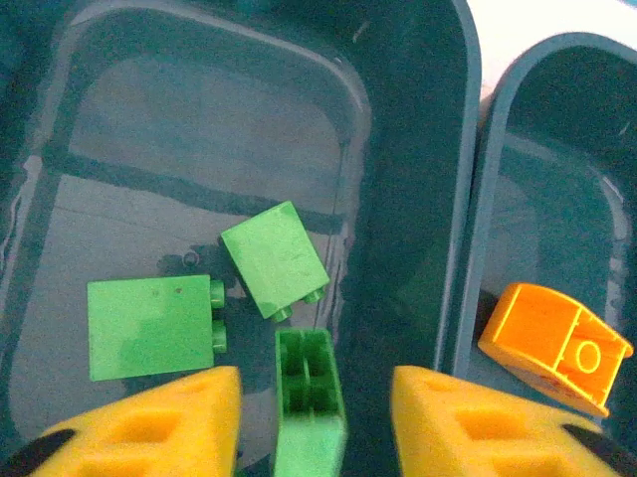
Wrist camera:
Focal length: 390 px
Prompt: Does a 6 cm opening suffice to grasp the green brick at pixel (271, 248) across its width?
Response: Yep

